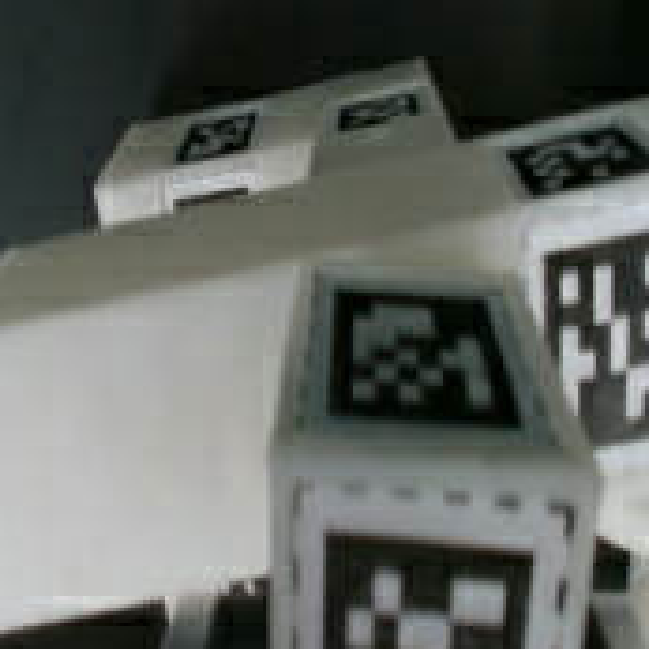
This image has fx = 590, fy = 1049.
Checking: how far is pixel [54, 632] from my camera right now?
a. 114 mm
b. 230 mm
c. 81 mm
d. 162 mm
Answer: b
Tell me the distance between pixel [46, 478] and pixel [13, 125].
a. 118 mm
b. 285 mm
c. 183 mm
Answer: a
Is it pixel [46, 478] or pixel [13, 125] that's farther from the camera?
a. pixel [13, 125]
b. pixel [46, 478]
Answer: a
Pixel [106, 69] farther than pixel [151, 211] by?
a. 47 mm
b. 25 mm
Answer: b
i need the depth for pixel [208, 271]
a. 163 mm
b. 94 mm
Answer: b
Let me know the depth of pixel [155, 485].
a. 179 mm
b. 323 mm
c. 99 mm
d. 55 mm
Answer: c
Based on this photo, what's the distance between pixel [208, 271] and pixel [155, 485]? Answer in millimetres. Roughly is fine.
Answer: 22 mm
